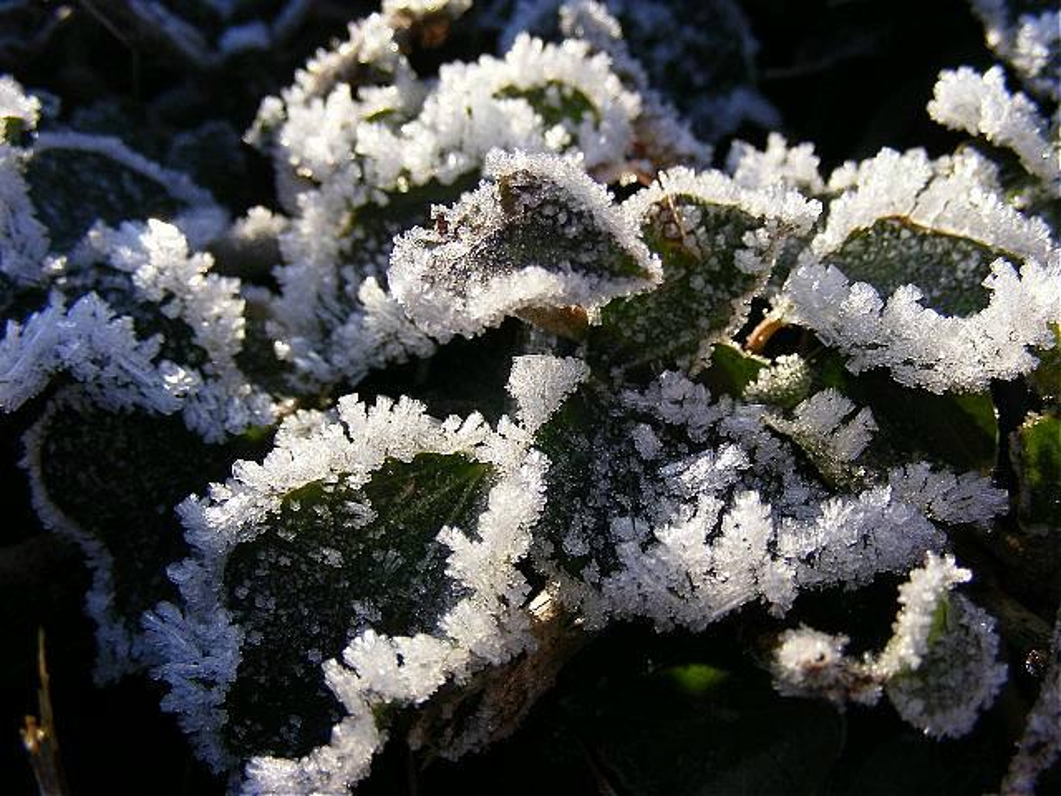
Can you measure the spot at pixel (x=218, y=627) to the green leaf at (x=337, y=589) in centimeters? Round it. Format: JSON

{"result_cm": 1}

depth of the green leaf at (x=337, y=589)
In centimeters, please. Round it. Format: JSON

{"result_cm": 12}

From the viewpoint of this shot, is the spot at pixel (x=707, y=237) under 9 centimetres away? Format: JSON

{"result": false}

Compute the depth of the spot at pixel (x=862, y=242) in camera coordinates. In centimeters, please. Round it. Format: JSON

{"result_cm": 13}

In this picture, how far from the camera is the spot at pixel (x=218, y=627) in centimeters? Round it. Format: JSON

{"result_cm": 12}

